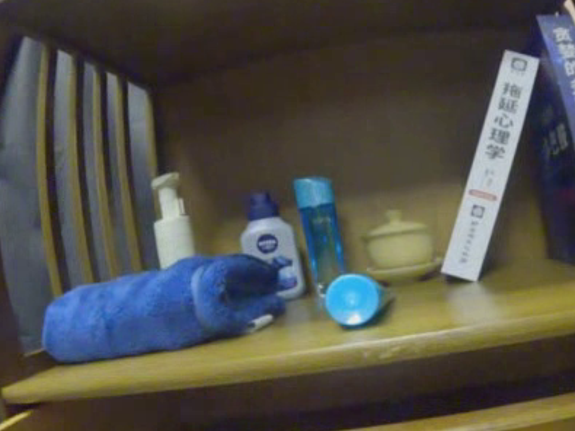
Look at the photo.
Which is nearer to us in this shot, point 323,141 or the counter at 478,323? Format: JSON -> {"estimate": "counter at 478,323"}
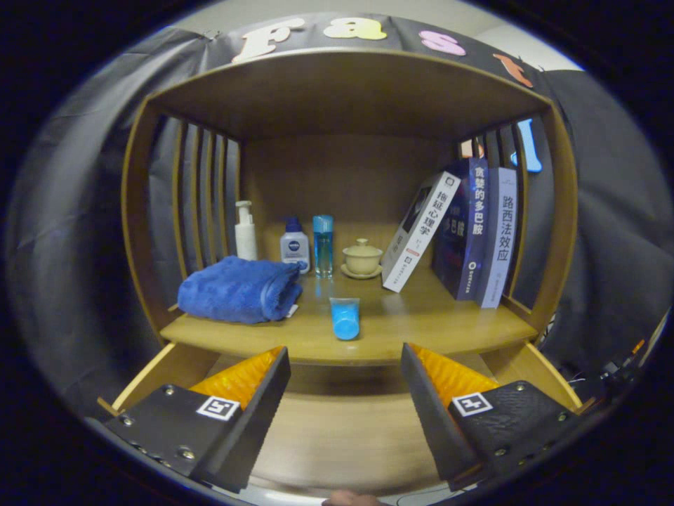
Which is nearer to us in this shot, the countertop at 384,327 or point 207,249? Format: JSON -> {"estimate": "countertop at 384,327"}
